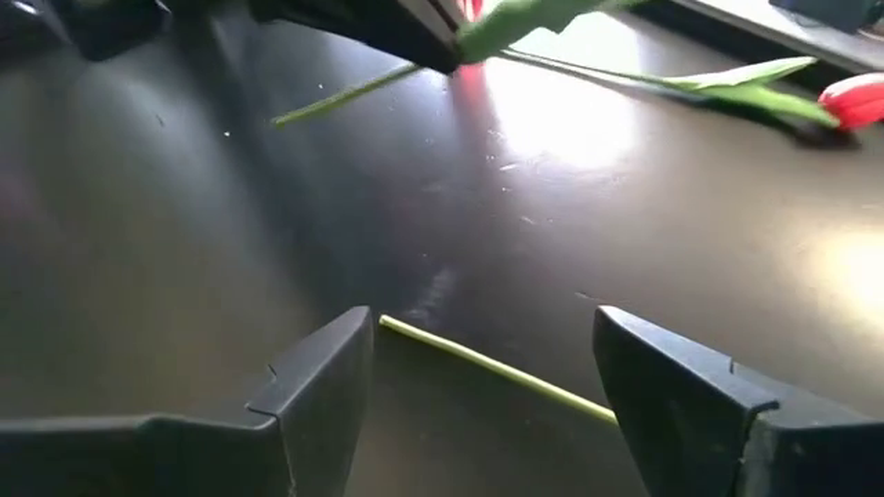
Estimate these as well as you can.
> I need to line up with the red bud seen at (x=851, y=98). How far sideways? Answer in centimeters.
right by 26.1 centimeters
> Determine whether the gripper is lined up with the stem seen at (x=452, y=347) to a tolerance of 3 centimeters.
no
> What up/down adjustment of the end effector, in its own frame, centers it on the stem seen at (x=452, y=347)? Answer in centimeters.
down by 6.4 centimeters
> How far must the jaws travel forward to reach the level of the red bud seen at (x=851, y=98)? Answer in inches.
8.8 inches
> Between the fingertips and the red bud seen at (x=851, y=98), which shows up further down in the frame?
the fingertips
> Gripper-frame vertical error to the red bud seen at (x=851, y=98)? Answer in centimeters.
up by 4.6 centimeters
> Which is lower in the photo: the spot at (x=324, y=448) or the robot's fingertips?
the spot at (x=324, y=448)
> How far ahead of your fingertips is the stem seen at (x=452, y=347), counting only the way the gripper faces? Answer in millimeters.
91 millimeters
